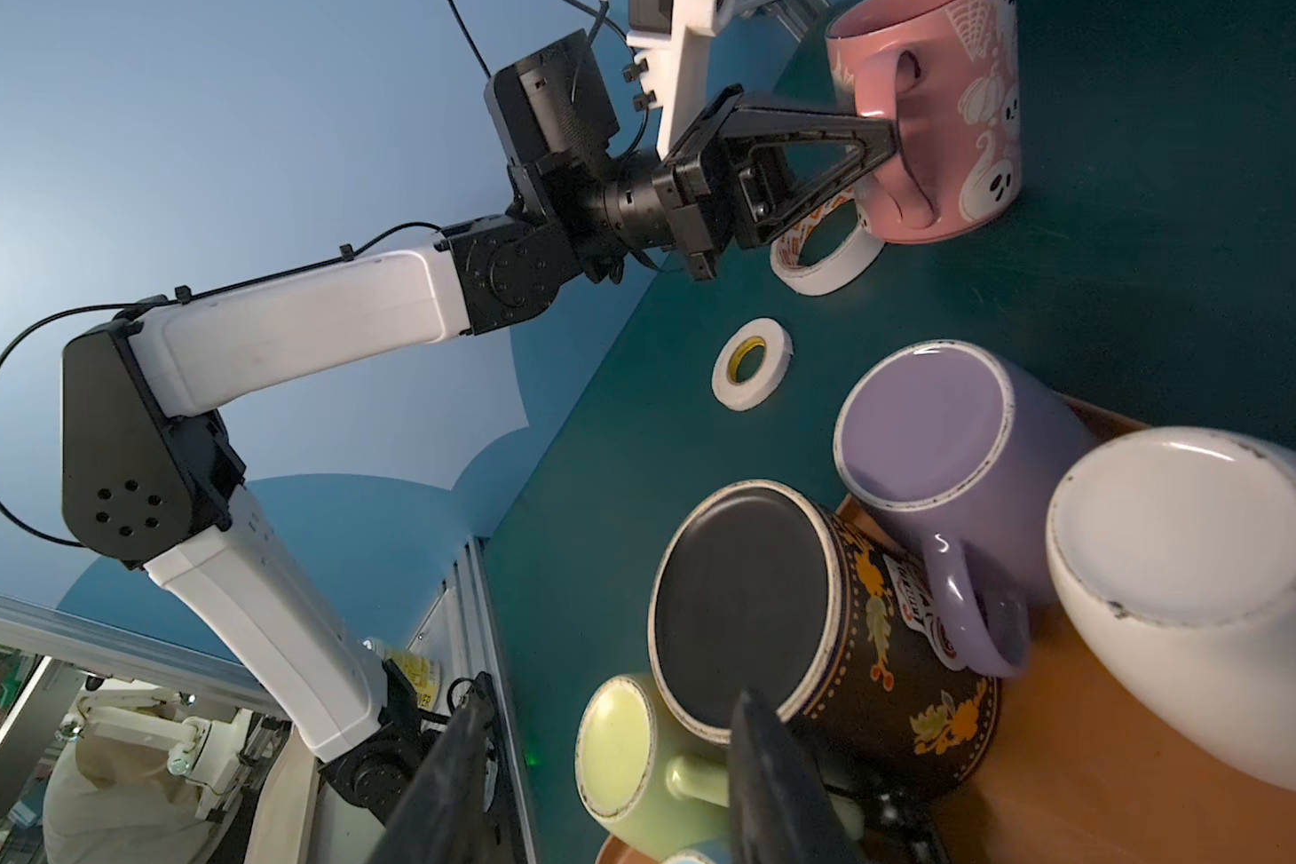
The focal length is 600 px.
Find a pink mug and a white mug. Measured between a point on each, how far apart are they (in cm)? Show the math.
Pink mug: pixel (956, 91), depth ≈ 29.4 cm
White mug: pixel (1213, 608), depth ≈ 14.4 cm
Offset in the image plane ≈ 19.3 cm
Depth offset = 29.4 - 14.4 = 15.0 cm
Total distance = √(offset in the image plane² + depth offset²) = √(19.3² + 15.0²) = 24.4 cm
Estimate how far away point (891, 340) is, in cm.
38.8
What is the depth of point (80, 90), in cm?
53.7
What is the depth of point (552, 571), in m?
0.604
